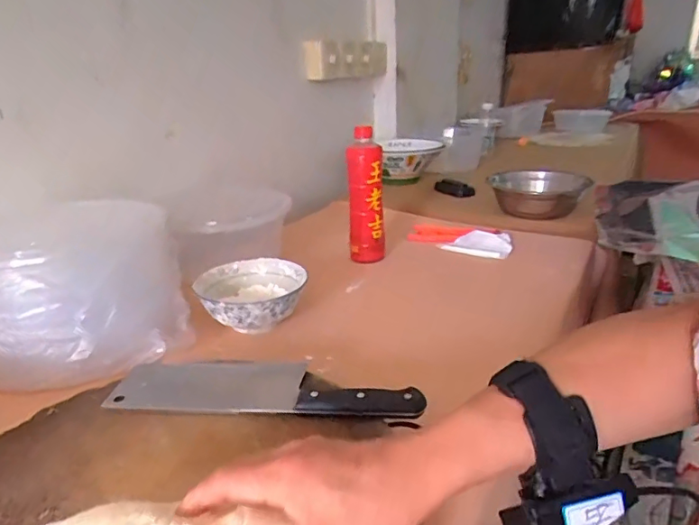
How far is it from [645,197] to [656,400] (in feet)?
3.013

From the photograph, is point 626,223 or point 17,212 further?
point 626,223

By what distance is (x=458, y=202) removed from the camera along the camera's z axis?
120.2cm

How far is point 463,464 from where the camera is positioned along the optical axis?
28.6cm

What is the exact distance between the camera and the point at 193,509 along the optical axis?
0.289 metres

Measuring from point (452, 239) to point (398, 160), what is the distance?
15.22 inches

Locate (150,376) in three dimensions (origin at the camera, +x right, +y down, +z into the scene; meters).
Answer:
(-0.199, 0.114, 0.523)

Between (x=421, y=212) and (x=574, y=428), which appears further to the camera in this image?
(x=421, y=212)

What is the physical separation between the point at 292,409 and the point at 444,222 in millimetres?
705

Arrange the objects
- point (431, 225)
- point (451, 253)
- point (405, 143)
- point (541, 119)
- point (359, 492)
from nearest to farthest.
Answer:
point (359, 492), point (451, 253), point (431, 225), point (405, 143), point (541, 119)

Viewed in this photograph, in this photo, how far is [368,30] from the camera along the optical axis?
144.6cm

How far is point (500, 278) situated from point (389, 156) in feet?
1.694

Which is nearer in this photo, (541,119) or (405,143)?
(405,143)

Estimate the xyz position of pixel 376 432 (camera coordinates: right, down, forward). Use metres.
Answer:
(0.022, 0.141, 0.434)

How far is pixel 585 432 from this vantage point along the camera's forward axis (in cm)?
27.7

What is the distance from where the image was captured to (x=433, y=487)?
0.908 feet

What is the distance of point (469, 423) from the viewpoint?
0.969ft

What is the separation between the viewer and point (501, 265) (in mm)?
918

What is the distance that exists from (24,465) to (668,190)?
1169 millimetres

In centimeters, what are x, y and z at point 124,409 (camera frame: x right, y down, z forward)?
(-20.4, 13.3, 47.4)

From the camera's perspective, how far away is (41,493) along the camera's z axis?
1.244 feet

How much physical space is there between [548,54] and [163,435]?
2593 mm

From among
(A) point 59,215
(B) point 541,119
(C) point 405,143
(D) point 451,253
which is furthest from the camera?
(B) point 541,119
